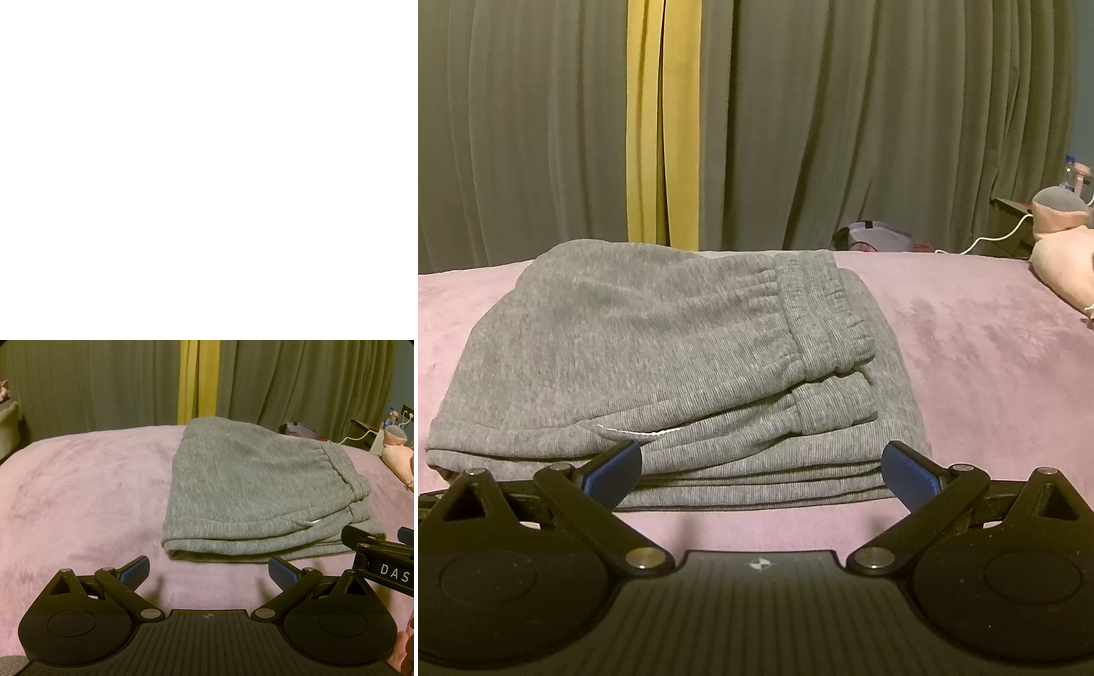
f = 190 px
- What's the z-distance of the pink bedcover at column 78, row 500 from the camera, in mm?
- 302 millimeters.
- Can you estimate how far the pink bedcover at column 78, row 500 is from the spot at column 105, row 410, in mm?
- 1228 millimeters.
- Is the distance from the camera to the spot at column 188, row 512 smaller than the distance from the camera to the spot at column 344, row 392? Reply YES or NO.
- YES.
- What's the distance to the spot at column 105, row 410 from the camera position, in mm?
- 1148 millimeters.
